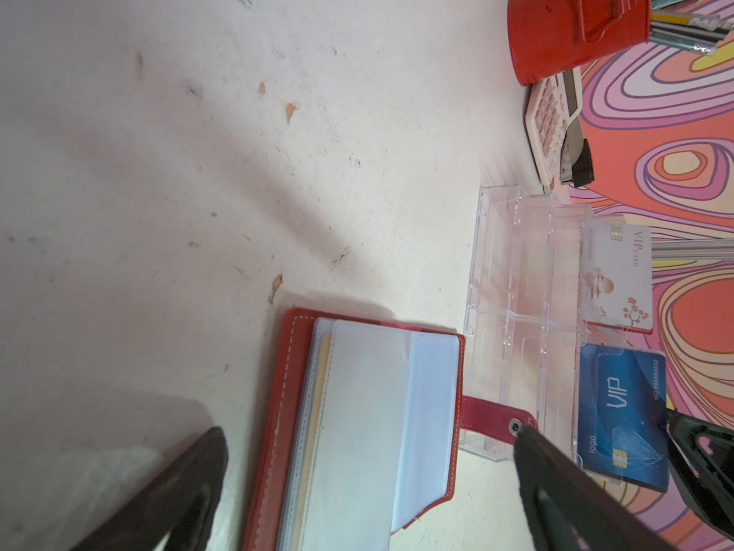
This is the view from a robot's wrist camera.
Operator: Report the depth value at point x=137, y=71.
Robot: The camera is 8.4 cm from point x=137, y=71.
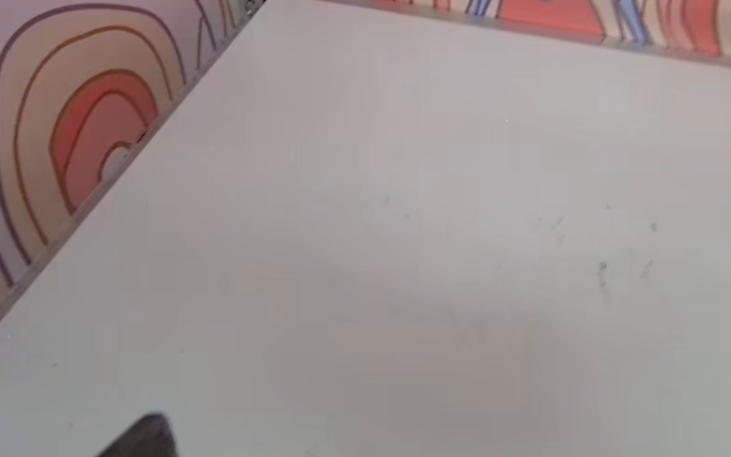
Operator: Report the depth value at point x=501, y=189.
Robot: The camera is 39.0 cm from point x=501, y=189.
